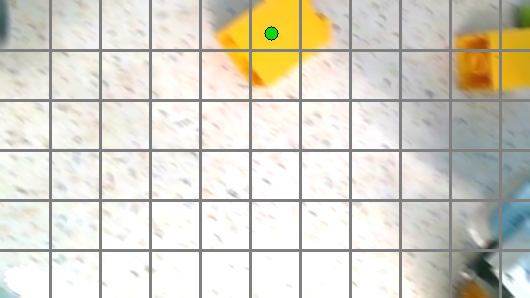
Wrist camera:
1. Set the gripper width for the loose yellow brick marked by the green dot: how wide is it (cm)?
3.1 centimetres
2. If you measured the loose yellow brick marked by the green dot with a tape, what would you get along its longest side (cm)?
4.5 centimetres
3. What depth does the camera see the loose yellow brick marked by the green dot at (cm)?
23.0 centimetres
